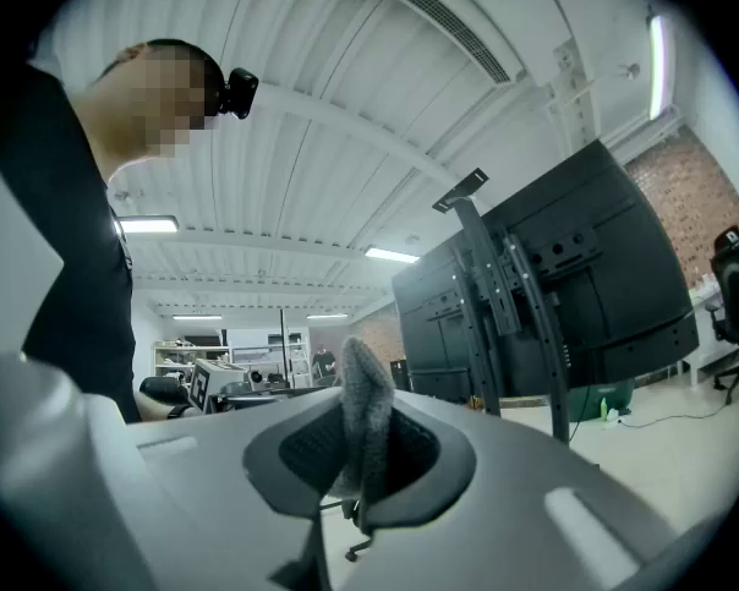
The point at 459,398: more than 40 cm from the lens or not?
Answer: yes
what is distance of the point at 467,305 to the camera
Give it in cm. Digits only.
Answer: 57.9
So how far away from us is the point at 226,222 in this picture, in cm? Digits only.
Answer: 178.7
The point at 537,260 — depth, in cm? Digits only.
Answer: 47.6
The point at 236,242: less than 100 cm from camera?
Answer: no
